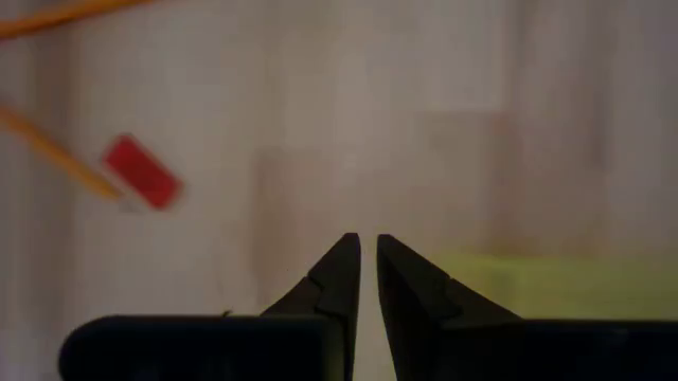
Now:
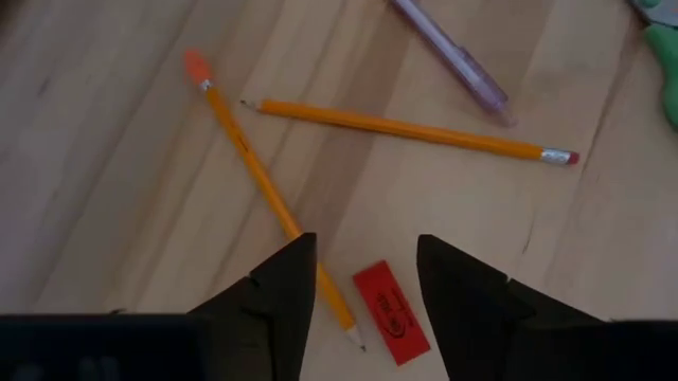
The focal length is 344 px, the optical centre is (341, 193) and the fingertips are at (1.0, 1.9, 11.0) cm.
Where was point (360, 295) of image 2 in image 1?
[117, 172]
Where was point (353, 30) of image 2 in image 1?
out of view
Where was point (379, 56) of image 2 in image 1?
out of view
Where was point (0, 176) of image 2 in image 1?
out of view
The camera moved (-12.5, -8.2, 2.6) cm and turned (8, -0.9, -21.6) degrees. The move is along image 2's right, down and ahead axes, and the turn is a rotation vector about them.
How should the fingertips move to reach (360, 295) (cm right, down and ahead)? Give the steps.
Same point in image 1: (117, 172)
Lens distortion: small
Without the rotation = (117, 172) rotated by (-8, 0.9, 21.6) degrees = (142, 141)
Disparity in x = 142 - 360 = -218 px
Pixels from centre = 142 - 341 = -199 px
Depth = (focal length × move right - pixels from centre × move ahead) / disparity = (344 × (-12.5) - (-199) × 2.6) / (-218) = (-4300 - (-517.4)) / (-218) = -3782.6 / (-218) = 17.4 cm
Right of the camera = (x - centre x) × depth / focal length = (360 - 341) × 17.4 / 344 = 1.0 cm
Down from the camera = (y - centre y) × depth / focal length = (295 - 193) × 17.4 / 344 = 5.2 cm
Offset = (right, down, depth) - fingertips = (1.0, 5.2, 17.4) - (1.0, 1.9, 11.0) = (0.0, 3.3, 6.4) cm
Would closing now pinch that exact spot? no
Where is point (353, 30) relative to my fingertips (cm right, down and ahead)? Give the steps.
Same point in image 1: out of view, so can't triangulate
Estimated depth ≈ 20.0 cm
Right of the camera = (x - centre x) × depth / focal length = (353 - 341) × 20.0 / 344 = 0.7 cm
Down from the camera = (y - centre y) × depth / focal length = (30 - 193) × 20.0 / 344 = -9.5 cm
Offset = (right, down, depth) - fingertips = (0.7, -9.5, 20.0) - (1.0, 1.9, 11.0) = (-0.3, -11.4, 9.0) cm
Would closing now pinch that exact spot? no
